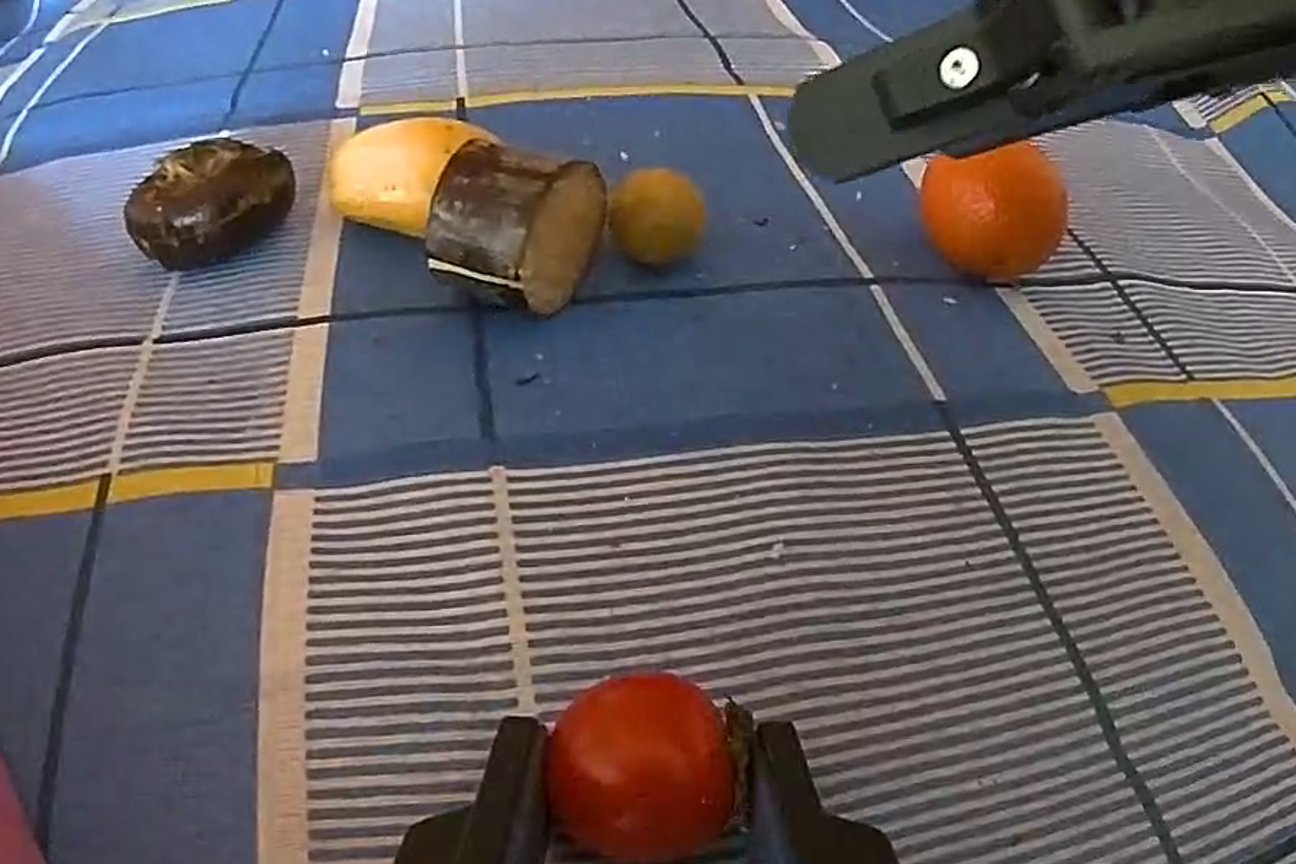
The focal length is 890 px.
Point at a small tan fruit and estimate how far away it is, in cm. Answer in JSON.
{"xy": [651, 208], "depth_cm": 19.6}
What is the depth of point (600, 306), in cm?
19.8
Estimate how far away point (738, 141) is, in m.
0.25
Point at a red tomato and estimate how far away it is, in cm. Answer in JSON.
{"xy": [635, 770], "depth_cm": 10.7}
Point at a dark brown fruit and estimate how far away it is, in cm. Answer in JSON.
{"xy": [209, 200], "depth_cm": 18.8}
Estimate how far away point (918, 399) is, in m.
0.18
